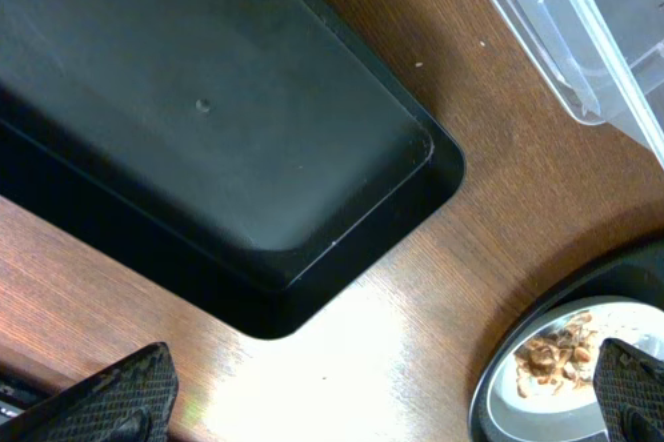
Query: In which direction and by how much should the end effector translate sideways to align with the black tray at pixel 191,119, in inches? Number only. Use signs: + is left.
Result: 4.7
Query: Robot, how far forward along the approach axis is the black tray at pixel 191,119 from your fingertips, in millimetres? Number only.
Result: 189
